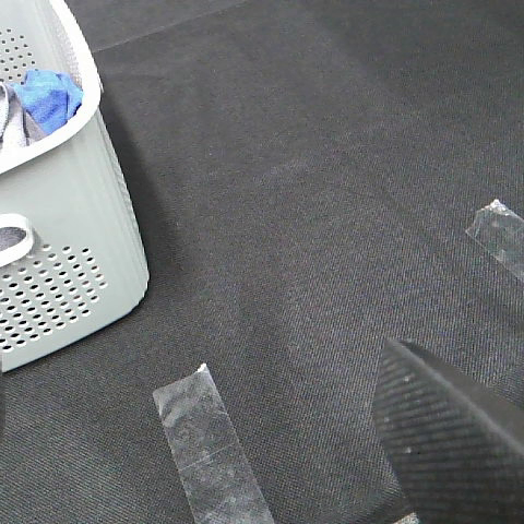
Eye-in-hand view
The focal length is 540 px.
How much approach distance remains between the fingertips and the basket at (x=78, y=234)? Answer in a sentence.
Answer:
Projected onto the approach axis, the distance from the fingertips to the basket at (x=78, y=234) comes to 22.7 centimetres.
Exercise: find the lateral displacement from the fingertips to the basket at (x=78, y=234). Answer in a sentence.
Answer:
The TCP must translate sideways to align with the basket at (x=78, y=234), by 6.9 centimetres left.
